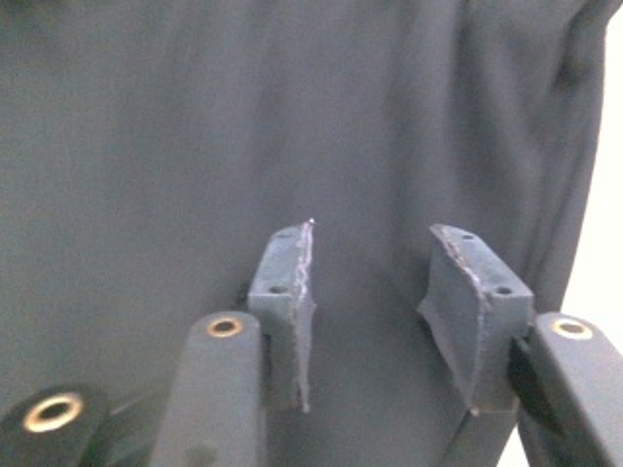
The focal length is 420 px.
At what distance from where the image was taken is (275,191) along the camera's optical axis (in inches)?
5.77

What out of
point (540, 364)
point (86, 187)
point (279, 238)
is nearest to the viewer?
point (540, 364)

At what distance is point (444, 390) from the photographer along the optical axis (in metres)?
0.126

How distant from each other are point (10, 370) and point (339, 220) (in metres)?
0.106

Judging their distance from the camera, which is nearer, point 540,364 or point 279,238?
point 540,364

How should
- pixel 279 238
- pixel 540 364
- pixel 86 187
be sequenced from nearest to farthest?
pixel 540 364
pixel 279 238
pixel 86 187

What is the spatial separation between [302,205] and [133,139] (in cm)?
6.3

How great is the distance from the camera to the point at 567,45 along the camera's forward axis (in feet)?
0.537

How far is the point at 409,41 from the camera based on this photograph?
0.166 m

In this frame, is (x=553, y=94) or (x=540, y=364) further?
(x=553, y=94)

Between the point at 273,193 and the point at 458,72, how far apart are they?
8.7cm

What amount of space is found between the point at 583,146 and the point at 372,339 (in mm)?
108

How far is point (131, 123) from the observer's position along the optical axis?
15.3 cm

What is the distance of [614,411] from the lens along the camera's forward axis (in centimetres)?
5.0

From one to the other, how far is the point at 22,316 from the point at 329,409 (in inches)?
3.71

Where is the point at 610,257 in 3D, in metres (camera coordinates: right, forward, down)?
(0.108, 0.146, 0.009)

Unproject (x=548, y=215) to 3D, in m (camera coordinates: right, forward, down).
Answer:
(0.082, 0.142, -0.006)

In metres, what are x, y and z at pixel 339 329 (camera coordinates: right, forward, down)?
(0.009, 0.133, 0.030)

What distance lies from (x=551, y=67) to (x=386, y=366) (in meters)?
0.133

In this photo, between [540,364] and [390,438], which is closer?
[540,364]

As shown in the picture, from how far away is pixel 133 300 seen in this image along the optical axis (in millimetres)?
133

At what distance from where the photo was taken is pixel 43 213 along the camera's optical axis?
0.137 metres

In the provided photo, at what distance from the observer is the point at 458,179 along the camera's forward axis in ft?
0.493
